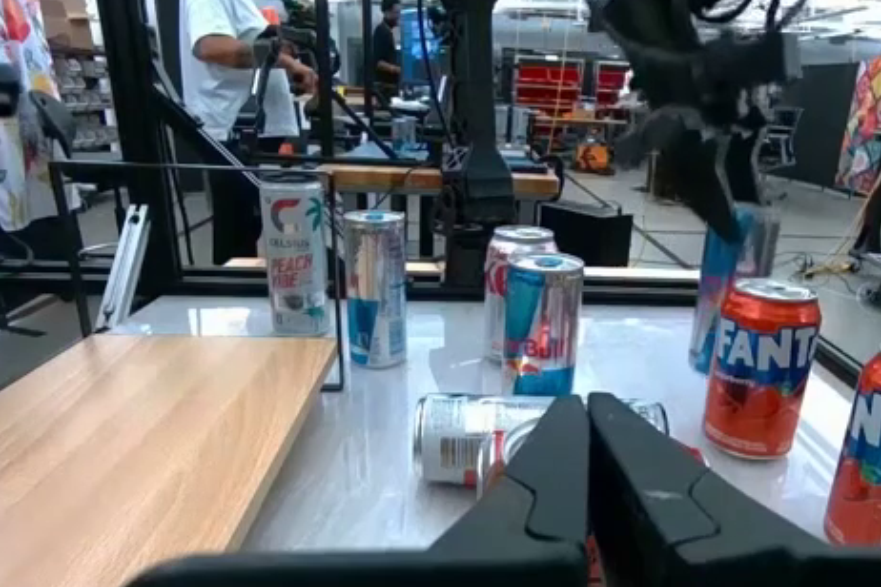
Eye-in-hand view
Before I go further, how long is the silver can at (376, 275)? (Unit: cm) 14.1
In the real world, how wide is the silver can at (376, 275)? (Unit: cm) 4.9
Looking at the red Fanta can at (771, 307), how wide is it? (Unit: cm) 6.2
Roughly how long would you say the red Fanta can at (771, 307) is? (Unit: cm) 12.6
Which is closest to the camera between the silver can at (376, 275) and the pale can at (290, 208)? pale can
